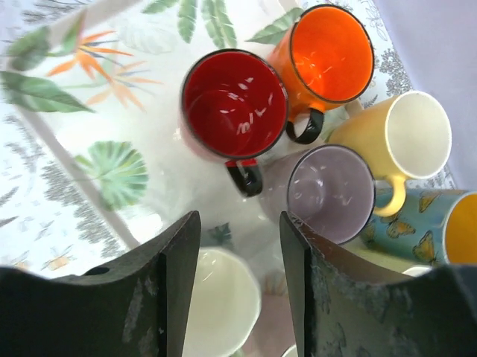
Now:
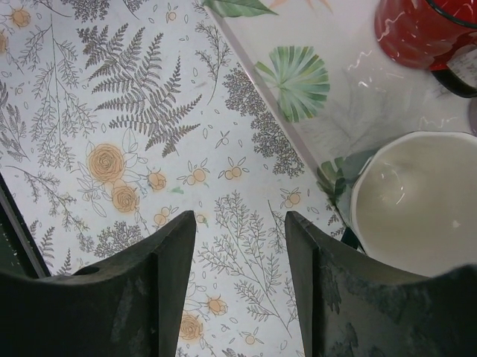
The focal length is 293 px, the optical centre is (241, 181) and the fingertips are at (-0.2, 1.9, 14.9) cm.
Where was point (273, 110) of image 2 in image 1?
[93, 201]
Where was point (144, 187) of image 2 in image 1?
out of view
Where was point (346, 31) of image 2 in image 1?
[160, 129]
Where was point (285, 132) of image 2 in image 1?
[106, 221]
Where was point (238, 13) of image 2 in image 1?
[53, 109]
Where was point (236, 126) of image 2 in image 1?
[58, 217]
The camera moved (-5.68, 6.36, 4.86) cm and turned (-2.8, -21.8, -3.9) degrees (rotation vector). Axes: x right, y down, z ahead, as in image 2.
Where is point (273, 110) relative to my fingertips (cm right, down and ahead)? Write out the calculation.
In image 1: (93, 201)
Lens distortion: small
Corrected for the turn = (93, 201) rotated by (2.8, 21.8, 3.9) degrees = (215, 180)
Shift in y = 180 - 110 = 70 px
Pixels from centre = 180 - 181 = -1 px
Depth = (focal length * move down - pixels from centre * move ahead) / shift = (293 * 6.36 - (-1) * 4.86) / 70 = (1863.48 - (-4.86)) / 70 = 1868.34 / 70 = 26.7 cm
Right of the camera = (x - centre x) * depth / focal length = (273 - 241) * 26.7 / 293 = 2.9 cm
Down from the camera = (y - centre y) * depth / focal length = (110 - 181) * 26.7 / 293 = -6.5 cm
From the fingertips = (right, down, depth) - fingertips = (2.9, -6.5, 26.7) - (-0.2, 1.9, 14.9) = (3.1, -8.4, 11.8) cm
Is that point where the fingertips would close? no
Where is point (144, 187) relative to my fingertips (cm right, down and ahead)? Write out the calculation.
In image 1: out of view, so can't triangulate
Estimated depth: about 29.4 cm
Right of the camera = (x - centre x) * depth / focal length = (144 - 241) * 29.4 / 293 = -9.7 cm
Down from the camera = (y - centre y) * depth / focal length = (187 - 181) * 29.4 / 293 = 0.6 cm
From the fingertips = (right, down, depth) - fingertips = (-9.7, 0.6, 29.4) - (-0.2, 1.9, 14.9) = (-9.5, -1.3, 14.5) cm
Is that point where the fingertips would close? no
